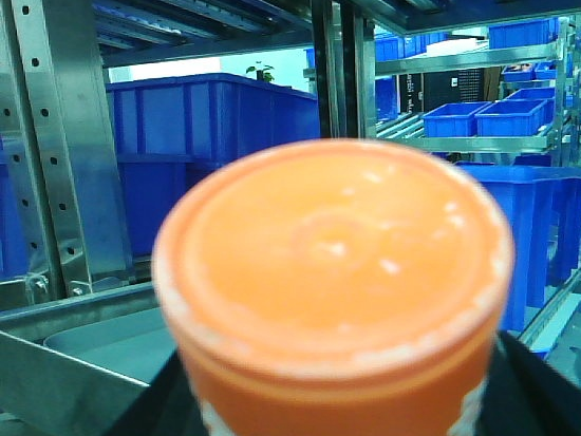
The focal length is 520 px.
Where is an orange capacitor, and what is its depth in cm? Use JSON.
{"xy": [338, 264], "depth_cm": 7.4}
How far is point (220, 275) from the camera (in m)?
0.073
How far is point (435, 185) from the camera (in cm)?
8.5
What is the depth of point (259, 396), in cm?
6.6
